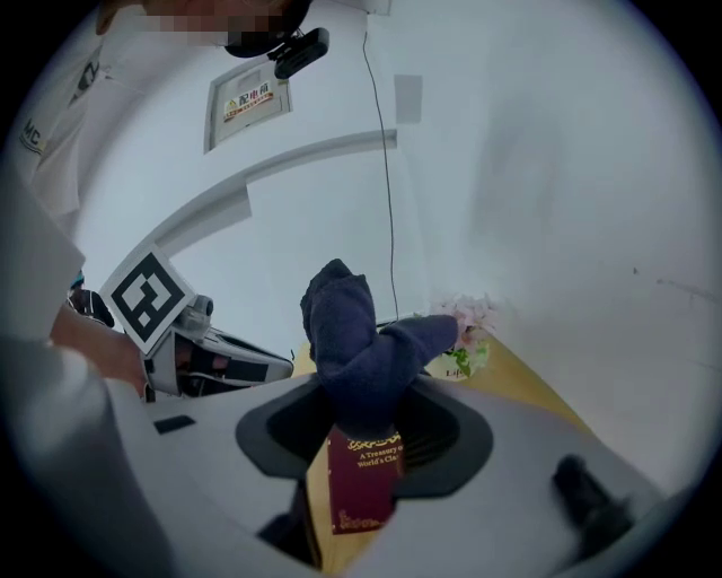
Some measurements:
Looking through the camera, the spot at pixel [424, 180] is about 22.9 inches away.
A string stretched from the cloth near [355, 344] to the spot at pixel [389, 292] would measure 25.7 inches.
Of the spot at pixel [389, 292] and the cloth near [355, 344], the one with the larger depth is the spot at pixel [389, 292].
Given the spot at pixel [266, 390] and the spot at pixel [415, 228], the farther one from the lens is the spot at pixel [415, 228].
